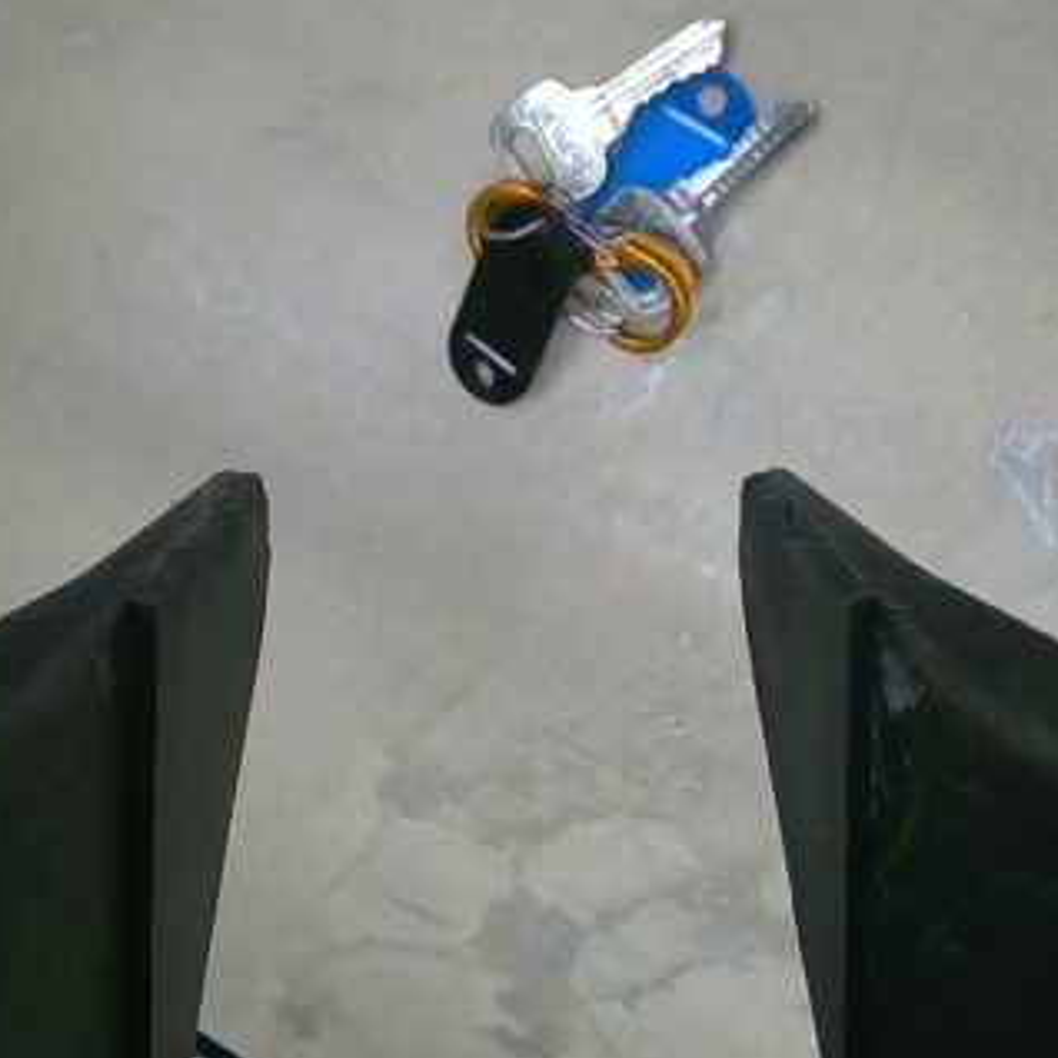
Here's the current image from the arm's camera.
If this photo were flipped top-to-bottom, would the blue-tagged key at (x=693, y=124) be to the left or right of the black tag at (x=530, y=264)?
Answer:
right
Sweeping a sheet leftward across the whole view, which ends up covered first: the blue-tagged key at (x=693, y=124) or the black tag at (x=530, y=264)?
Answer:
the blue-tagged key
